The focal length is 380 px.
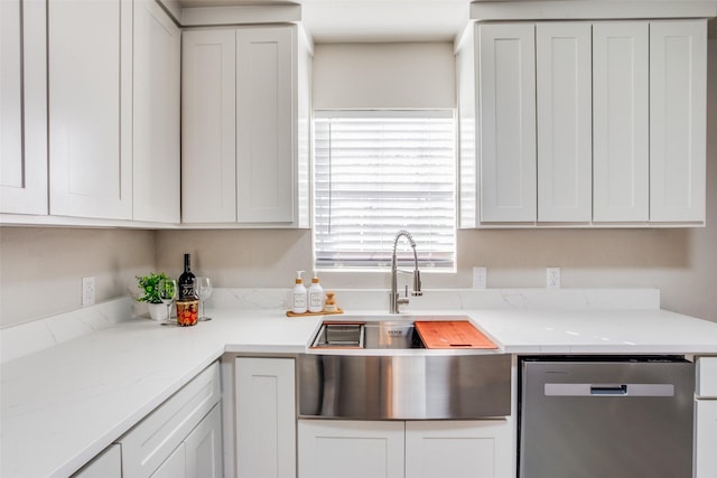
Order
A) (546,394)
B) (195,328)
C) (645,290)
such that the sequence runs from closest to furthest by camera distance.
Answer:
(546,394)
(195,328)
(645,290)

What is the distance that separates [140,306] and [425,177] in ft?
5.32

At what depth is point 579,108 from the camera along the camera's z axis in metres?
1.79

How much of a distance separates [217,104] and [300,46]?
492mm

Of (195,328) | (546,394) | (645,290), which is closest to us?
(546,394)

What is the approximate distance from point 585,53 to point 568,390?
1.50 m

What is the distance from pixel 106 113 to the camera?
1.31m

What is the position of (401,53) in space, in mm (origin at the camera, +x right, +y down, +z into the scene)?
(241, -1040, 2145)

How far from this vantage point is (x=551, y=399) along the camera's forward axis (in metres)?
1.42

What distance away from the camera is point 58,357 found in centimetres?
127

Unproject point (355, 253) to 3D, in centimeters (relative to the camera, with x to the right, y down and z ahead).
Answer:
(-2, 8, 220)

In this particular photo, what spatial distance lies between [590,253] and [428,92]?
4.12 ft

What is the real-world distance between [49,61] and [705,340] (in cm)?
237

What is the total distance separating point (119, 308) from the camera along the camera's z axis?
1.77 metres

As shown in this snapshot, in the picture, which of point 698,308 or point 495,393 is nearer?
point 495,393

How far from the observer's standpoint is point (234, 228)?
202cm

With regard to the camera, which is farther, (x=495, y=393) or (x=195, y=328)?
(x=195, y=328)

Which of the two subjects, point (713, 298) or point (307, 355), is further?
point (713, 298)

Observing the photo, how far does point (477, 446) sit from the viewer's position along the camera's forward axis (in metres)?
1.43

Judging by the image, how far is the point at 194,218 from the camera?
184 centimetres

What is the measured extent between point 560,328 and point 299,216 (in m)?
1.28

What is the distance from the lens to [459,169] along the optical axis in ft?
6.84

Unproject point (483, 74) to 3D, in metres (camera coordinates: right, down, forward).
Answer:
(0.59, -0.77, 1.80)
